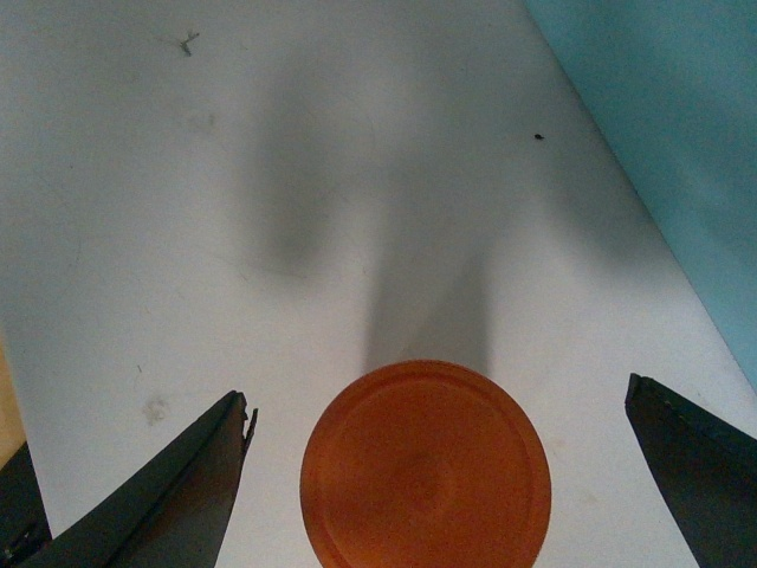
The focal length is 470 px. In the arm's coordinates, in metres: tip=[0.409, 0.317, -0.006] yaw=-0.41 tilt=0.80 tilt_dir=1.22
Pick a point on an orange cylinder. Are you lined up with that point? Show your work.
Orange cylinder: pixel (427, 469)
Where the gripper would land if lowered straight down: (416, 395)
Error right in the image ~ 0.002 m
Error up in the image ~ -0.014 m
Image right, in the arm's axes = (cos(yaw), sin(yaw)) = (cos(-0.41), sin(-0.41)) = (0.917, -0.399)
Image up, in the arm's axes = (-sin(yaw), cos(yaw)) = (0.399, 0.917)
Move = error right * image right + error up * image up = 0.002 * (0.917, -0.399) + (-0.014) * (0.399, 0.917) = (-0.004, -0.014) m
Goal = tip + move = (0.409, 0.317) + (-0.004, -0.014) = (0.405, 0.303) m
Length of the move = sqrt((-0.004)**2 + (-0.014)**2) = 0.015 m
Lined up (within 0.02 m)? 0.015 < 0.02, so yes
